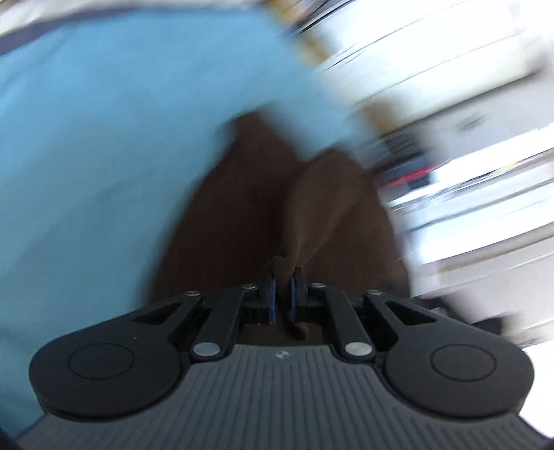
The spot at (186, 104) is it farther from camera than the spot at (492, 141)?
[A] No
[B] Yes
[A]
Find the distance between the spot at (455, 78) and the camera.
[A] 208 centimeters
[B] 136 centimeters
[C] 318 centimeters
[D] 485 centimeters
[B]
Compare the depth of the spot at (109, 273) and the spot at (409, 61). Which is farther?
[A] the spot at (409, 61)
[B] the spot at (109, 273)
[A]
